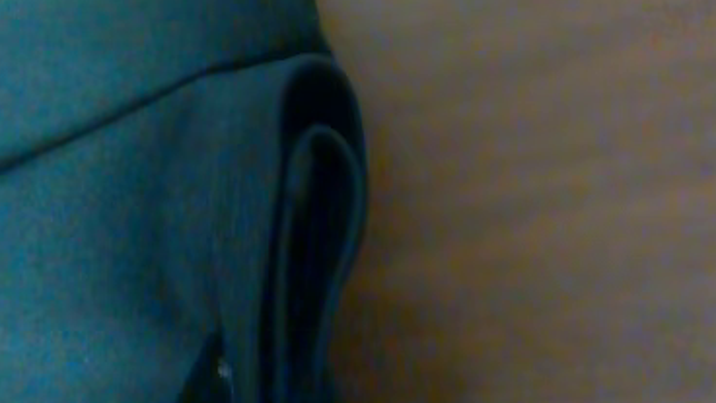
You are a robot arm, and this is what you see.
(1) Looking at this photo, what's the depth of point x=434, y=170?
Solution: About 0.106 m
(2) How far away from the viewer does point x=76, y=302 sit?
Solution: About 0.117 m
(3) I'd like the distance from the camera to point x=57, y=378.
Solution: About 0.119 m
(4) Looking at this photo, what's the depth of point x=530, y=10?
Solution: About 0.103 m
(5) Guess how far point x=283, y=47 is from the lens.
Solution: About 0.108 m
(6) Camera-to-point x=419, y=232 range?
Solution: About 0.107 m
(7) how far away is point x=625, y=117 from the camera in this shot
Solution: About 0.102 m
